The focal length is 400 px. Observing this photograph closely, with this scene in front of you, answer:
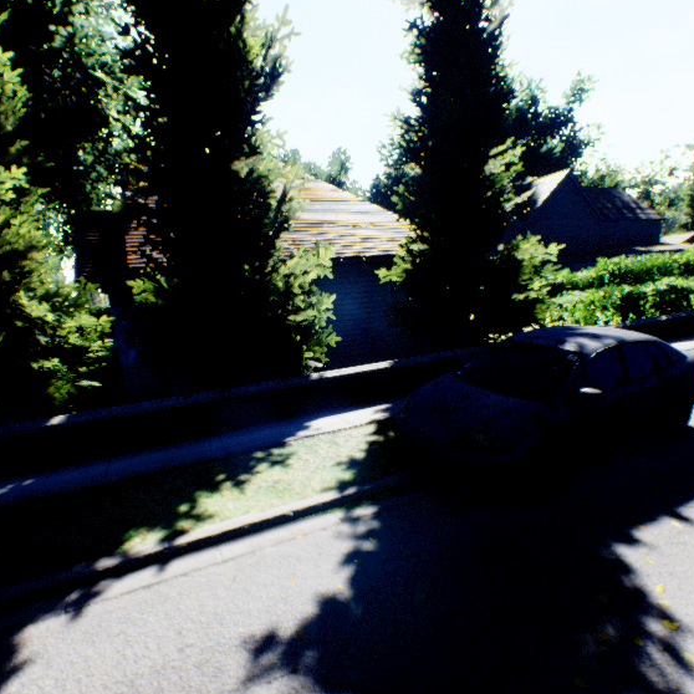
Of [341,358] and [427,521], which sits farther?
[341,358]

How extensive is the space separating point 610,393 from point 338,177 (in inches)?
2847

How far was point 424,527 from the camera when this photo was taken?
13.9 feet

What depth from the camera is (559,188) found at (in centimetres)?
3844

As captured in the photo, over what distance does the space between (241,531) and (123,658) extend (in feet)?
5.17

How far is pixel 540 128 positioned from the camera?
55385 millimetres

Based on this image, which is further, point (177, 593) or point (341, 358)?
point (341, 358)

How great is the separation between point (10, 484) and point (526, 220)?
39.5m

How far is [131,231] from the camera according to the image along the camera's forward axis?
35.9ft

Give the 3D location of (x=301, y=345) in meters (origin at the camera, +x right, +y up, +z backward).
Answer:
(-0.98, 0.02, -8.33)

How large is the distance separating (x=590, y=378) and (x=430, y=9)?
34.7 feet

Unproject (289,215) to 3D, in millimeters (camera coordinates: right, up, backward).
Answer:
(-1293, 2844, -8799)

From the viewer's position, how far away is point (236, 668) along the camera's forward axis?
269 centimetres

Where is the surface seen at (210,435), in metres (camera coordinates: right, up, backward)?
(-2.54, -1.65, -7.18)

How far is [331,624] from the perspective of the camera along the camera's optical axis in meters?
3.03

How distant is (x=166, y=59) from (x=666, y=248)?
46.4 metres

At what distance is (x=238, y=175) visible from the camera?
8.63m

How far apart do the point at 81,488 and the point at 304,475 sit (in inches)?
126

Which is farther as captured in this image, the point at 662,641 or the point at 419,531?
the point at 419,531

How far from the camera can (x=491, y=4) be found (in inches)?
381

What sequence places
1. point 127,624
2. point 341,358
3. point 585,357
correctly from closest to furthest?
1. point 127,624
2. point 585,357
3. point 341,358

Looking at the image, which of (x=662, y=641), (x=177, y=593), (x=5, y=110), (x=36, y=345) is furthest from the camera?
(x=36, y=345)

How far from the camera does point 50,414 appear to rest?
696cm
